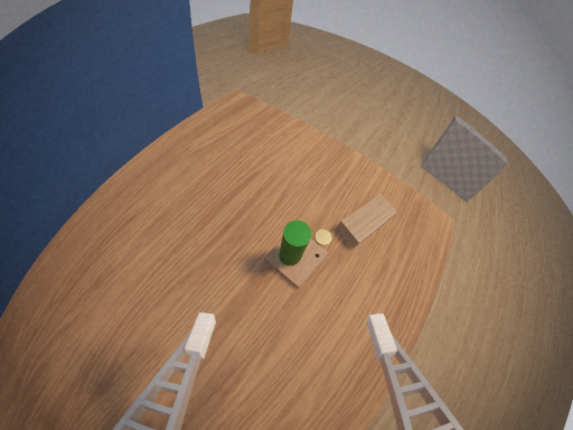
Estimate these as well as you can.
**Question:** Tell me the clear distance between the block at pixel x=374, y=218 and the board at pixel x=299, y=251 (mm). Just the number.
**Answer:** 38

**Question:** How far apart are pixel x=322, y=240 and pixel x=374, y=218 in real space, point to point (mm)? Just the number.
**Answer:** 82

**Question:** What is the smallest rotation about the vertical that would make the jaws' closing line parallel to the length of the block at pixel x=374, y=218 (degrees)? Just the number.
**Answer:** 35

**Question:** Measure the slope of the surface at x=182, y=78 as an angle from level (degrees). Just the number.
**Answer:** 90

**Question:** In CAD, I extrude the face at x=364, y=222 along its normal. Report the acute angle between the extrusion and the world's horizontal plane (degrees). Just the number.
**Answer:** 90

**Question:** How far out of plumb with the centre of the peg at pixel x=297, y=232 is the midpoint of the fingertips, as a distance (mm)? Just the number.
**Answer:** 94

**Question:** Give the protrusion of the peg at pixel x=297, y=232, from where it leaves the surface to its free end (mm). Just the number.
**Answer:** 68

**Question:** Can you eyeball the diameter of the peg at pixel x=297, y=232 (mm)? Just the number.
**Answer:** 29

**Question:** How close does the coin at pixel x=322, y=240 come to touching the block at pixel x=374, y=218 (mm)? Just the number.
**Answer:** 15

